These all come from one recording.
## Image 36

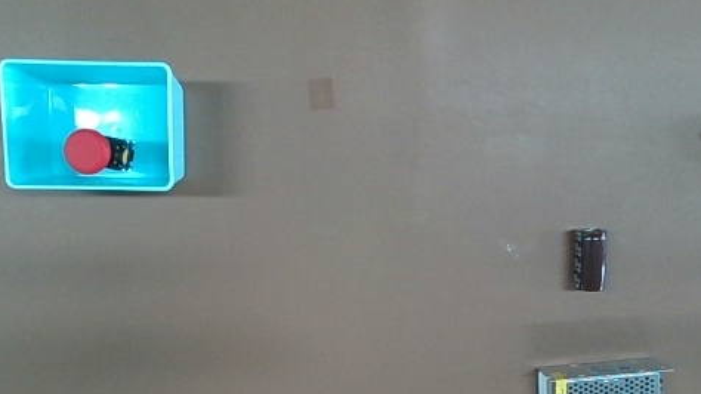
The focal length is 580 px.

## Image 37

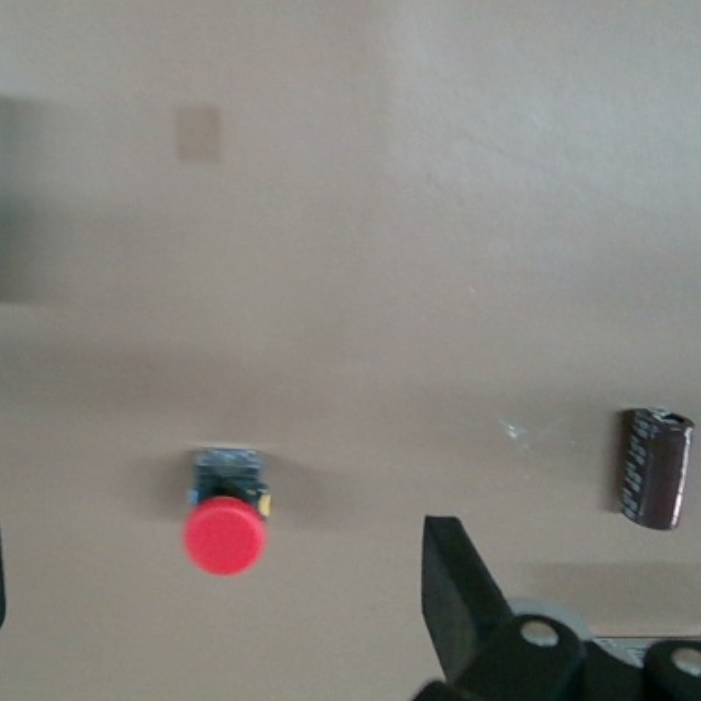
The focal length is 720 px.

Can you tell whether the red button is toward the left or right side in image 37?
left
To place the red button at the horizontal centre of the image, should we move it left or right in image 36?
right
